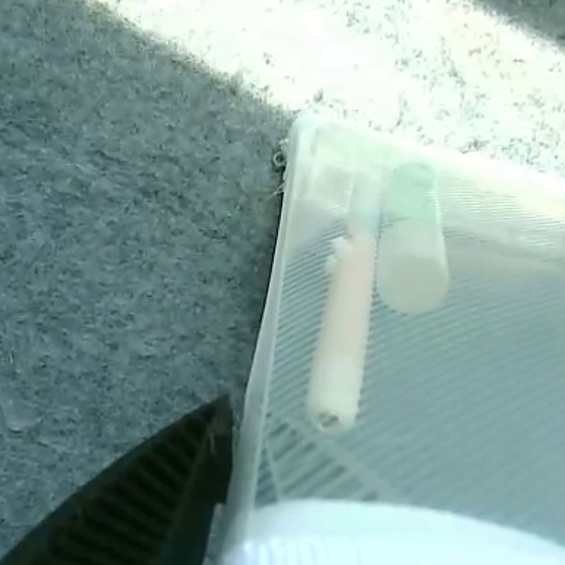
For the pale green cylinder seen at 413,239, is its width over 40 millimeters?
no

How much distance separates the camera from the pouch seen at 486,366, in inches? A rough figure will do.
7 inches

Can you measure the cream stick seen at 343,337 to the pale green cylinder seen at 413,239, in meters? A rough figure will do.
0.04 meters

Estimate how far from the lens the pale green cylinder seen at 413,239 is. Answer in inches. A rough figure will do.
7 inches

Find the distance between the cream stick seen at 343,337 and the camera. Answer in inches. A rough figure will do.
7 inches

